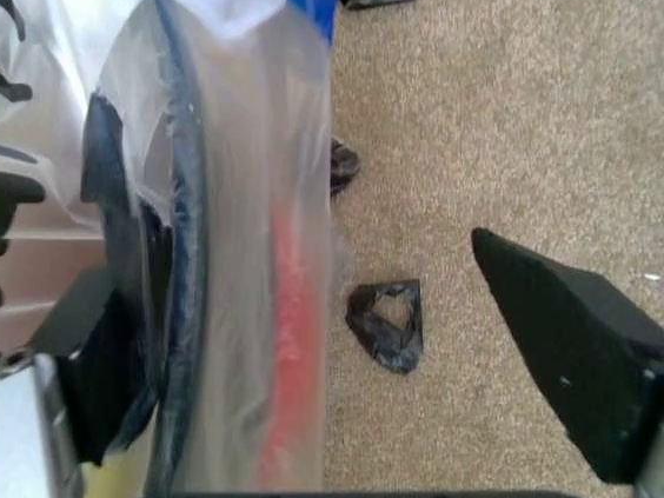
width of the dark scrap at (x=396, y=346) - 57 mm
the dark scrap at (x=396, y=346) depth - 316 mm
